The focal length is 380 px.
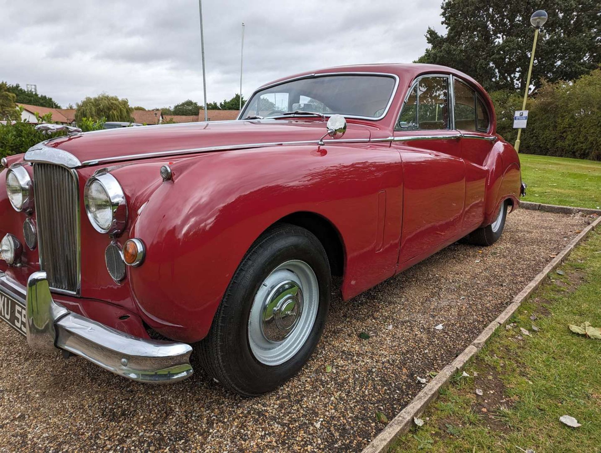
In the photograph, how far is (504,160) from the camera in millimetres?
3963

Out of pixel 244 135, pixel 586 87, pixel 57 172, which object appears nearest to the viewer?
pixel 57 172

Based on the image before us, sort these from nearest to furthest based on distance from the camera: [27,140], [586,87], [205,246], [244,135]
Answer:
1. [205,246]
2. [244,135]
3. [27,140]
4. [586,87]

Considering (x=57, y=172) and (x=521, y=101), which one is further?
(x=521, y=101)

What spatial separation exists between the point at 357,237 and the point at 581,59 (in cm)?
2926

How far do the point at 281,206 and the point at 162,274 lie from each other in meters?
0.56

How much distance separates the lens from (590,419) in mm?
1717

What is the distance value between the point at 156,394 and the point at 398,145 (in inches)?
80.5

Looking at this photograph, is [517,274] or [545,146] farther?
[545,146]

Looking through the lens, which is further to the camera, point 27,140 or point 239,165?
point 27,140

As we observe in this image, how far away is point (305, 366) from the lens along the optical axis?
2084 millimetres

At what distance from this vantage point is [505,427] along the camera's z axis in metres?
1.68

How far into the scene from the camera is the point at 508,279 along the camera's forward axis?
3389 millimetres

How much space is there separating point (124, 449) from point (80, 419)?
0.31 m

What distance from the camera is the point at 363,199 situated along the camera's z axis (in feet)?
6.81

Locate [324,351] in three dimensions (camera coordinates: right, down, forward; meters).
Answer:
(0.14, 0.73, 2.23)

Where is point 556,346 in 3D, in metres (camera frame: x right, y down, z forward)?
(1.55, 0.72, 2.31)

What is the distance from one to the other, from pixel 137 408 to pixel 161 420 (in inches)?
6.0

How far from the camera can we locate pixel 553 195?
760cm

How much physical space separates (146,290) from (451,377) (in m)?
1.54

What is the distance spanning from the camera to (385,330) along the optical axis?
247 cm

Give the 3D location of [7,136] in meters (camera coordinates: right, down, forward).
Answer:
(-3.95, -1.21, 5.14)

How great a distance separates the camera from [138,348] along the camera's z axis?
137cm
